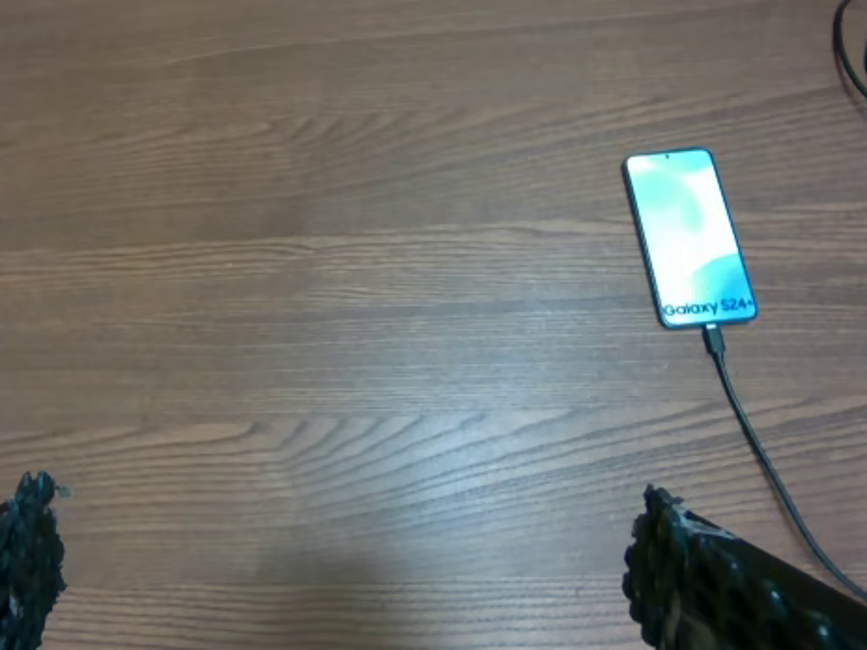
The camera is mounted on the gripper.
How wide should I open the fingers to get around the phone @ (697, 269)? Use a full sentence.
The width of the phone @ (697, 269) is 0.077 meters.

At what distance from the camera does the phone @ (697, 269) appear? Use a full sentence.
The phone @ (697, 269) lies at roughly 0.495 meters from the camera.

